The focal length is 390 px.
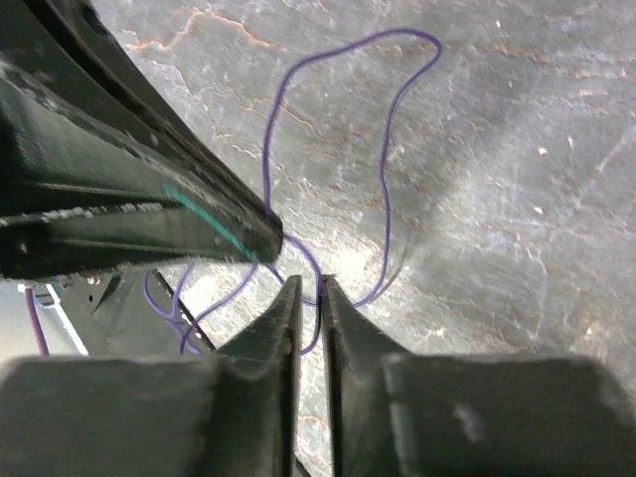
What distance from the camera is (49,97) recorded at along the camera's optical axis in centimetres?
8.0

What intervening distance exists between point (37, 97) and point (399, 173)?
0.159 metres

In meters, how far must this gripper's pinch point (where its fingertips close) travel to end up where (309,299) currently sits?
0.083

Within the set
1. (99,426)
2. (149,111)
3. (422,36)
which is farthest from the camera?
(422,36)

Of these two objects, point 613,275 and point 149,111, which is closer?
point 149,111

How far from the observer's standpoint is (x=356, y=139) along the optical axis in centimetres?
21.4

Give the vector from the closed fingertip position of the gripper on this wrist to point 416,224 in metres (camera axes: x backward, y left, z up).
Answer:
(-0.049, -0.053, 0.026)

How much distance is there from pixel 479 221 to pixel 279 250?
0.106m

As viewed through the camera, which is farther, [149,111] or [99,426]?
[149,111]

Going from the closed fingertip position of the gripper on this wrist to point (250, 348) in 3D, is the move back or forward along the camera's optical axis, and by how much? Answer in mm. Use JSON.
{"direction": "back", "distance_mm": 67}

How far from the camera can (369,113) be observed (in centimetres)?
21.0

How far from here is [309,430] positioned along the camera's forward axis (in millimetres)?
233

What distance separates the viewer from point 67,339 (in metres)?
0.367

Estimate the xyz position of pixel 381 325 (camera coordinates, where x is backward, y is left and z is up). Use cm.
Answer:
(-20.9, -3.5, -4.6)

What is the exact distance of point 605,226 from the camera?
15.8cm

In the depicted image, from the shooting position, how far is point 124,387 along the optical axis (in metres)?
0.032

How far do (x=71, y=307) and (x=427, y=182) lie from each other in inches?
13.34

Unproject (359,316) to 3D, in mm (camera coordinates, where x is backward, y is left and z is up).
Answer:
(-102, -11, -20)

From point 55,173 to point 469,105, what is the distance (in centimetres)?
17.1

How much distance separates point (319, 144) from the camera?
226 mm

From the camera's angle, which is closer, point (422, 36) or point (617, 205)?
point (617, 205)

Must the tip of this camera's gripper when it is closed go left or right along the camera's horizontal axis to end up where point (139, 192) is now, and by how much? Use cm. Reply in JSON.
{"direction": "left", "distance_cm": 4.6}

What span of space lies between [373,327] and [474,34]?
0.521 feet

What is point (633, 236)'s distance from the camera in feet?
0.505

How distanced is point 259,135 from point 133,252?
0.147m

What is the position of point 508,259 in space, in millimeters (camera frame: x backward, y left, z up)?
(-177, -88, -10)

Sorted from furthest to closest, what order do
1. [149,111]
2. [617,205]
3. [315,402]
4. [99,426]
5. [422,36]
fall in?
[315,402]
[422,36]
[617,205]
[149,111]
[99,426]
